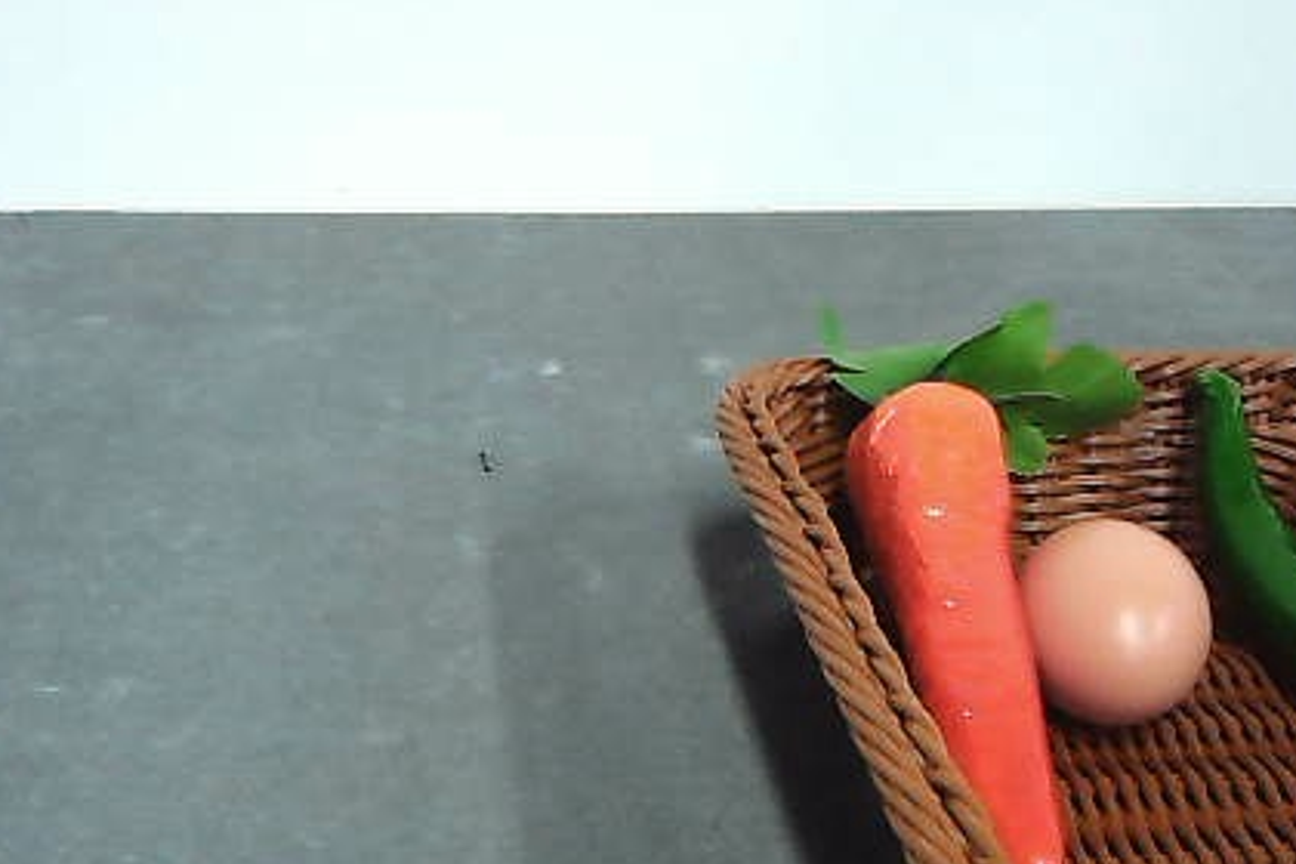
Does the width of the pinkish egg exceed 3 cm? Yes or no?
=> Yes
camera to the pinkish egg distance pls
(in cm)
=> From the viewpoint of this photo, the pinkish egg is 31.5 cm away.
Which one is farther, camera-wise: the carrot or the brown wicker basket?
=> Depth comparison of the carrot and the brown wicker basket: the farther is the carrot.
